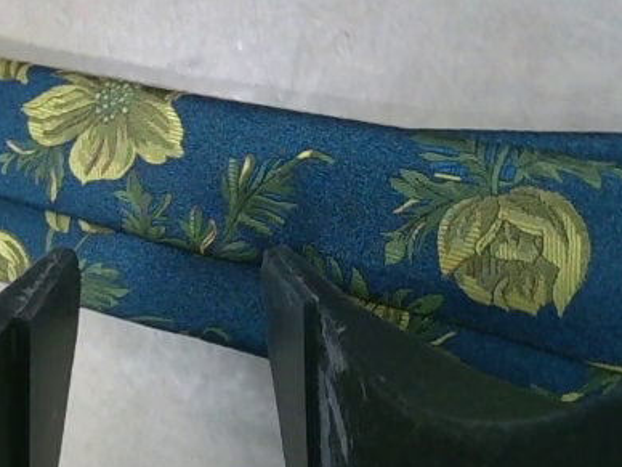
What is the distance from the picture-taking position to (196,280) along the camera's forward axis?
0.162 m

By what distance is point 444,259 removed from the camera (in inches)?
5.59

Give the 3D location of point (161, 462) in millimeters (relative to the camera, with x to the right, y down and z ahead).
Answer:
(-38, 57, 173)

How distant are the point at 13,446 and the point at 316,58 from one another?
98 millimetres

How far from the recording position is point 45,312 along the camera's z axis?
4.14 inches

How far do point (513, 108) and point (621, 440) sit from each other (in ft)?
0.345

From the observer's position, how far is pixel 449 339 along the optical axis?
145 millimetres

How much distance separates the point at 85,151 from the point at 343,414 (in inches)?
4.25

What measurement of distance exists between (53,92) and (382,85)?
8.3 centimetres

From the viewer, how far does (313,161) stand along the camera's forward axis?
0.489 feet

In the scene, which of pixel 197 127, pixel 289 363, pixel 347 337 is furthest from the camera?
pixel 197 127

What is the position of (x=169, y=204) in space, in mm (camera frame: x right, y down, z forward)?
(-34, -7, 161)

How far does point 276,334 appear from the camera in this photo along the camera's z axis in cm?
14.0

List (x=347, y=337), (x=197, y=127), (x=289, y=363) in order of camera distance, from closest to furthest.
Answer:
(x=347, y=337)
(x=289, y=363)
(x=197, y=127)

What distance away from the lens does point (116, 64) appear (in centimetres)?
16.5

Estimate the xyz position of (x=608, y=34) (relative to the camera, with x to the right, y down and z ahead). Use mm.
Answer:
(51, -35, 132)

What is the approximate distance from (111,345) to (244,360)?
37 mm

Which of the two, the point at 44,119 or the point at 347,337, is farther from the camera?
the point at 44,119

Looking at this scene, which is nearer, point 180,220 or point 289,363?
point 289,363

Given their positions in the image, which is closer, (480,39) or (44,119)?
(480,39)

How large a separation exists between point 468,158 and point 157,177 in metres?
0.069

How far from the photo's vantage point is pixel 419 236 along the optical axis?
0.143m

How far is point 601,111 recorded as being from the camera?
5.27 inches
